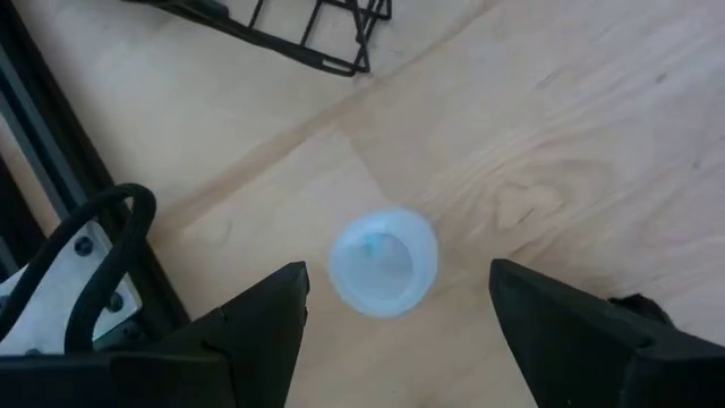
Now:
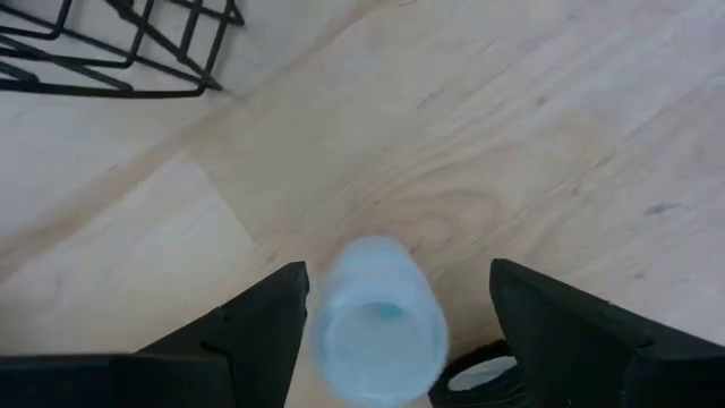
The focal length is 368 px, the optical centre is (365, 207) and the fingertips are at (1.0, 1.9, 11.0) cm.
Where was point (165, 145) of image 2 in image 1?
[318, 118]
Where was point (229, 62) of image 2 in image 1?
[374, 51]
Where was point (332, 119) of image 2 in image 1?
[458, 98]
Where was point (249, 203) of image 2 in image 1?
[385, 167]
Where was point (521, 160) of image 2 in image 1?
[641, 133]
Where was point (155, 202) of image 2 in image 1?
[307, 164]
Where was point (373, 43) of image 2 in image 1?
[498, 32]
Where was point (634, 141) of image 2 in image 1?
out of view
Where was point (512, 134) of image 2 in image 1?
[629, 110]
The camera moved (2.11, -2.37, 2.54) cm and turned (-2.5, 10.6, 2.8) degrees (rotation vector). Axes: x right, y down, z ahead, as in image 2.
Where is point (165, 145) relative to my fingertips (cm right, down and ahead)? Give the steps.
In image 1: (318, 118)
Lens distortion: small
Corrected for the turn = (318, 118) rotated by (2.5, -10.6, -2.8) degrees = (240, 101)
Shift in x = 240 − 165 = 75 px
Pixels from centre = 240 − 365 = -125 px
Depth = (focal length × move right − pixels from centre × move ahead) ÷ shift = (368 × 2.11 − (-125) × 2.54) ÷ 75 = (776.48 − (-317.5)) ÷ 75 = 1093.98 ÷ 75 = 14.6 cm
Right of the camera = (x − centre x) × depth ÷ focal length = (165 − 365) × 14.6 ÷ 368 = -7.9 cm
Down from the camera = (y − centre y) × depth ÷ focal length = (145 − 207) × 14.6 ÷ 368 = -2.5 cm
From the fingertips = (right, down, depth) − fingertips = (-7.9, -2.5, 14.6) − (1.0, 1.9, 11.0) = (-8.9, -4.4, 3.6) cm
Is that point where the fingertips would close? no
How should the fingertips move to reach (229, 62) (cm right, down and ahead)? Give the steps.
In image 1: (374, 51)
Lens distortion: small
Corrected for the turn = (374, 51) rotated by (2.5, -10.6, -2.8) degrees = (297, 31)
Shift in x = 297 − 229 = 68 px
Pixels from centre = 297 − 365 = -68 px
Depth = (focal length × move right − pixels from centre × move ahead) ÷ shift = (368 × 2.11 − (-68) × 2.54) ÷ 68 = (776.48 − (-172.72)) ÷ 68 = 949.2 ÷ 68 = 14.0 cm
Right of the camera = (x − centre x) × depth ÷ focal length = (229 − 365) × 14.0 ÷ 368 = -5.2 cm
Down from the camera = (y − centre y) × depth ÷ focal length = (62 − 207) × 14.0 ÷ 368 = -5.5 cm
From the fingertips = (right, down, depth) − fingertips = (-5.2, -5.5, 14.0) − (1.0, 1.9, 11.0) = (-6.2, -7.4, 3.0) cm
Is that point where the fingertips would close? no
